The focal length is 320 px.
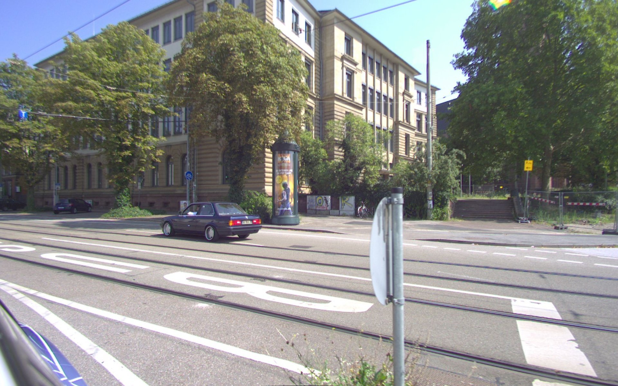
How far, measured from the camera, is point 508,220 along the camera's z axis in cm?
2180

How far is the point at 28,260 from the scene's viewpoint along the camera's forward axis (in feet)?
25.3

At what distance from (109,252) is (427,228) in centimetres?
1423

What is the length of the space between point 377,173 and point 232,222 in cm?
1582

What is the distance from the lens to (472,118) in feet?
84.8

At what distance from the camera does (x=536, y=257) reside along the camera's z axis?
7.99 m

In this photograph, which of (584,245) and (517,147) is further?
(517,147)

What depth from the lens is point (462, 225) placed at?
60.8ft

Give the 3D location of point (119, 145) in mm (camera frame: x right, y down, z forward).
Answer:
(-14301, -3489, 24899)

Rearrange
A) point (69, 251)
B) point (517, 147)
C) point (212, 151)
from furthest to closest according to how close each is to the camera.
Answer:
point (212, 151), point (517, 147), point (69, 251)

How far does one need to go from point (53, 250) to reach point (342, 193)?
19068mm

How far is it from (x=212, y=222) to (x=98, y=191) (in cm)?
3323

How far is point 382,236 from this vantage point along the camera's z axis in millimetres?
13447

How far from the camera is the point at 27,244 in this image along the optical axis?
10.7m

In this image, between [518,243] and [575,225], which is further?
[575,225]

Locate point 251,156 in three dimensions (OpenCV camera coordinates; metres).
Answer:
(-3.08, -1.99, 18.77)

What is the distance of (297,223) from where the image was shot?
17614 millimetres

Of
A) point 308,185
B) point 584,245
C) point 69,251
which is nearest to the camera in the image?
point 69,251

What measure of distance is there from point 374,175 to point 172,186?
19.9 meters

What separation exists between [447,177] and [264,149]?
11.8 meters

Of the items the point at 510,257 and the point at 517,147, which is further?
the point at 517,147

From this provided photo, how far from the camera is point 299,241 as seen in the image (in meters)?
11.3

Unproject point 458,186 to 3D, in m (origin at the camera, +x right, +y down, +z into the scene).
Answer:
(10.22, -0.39, 21.27)
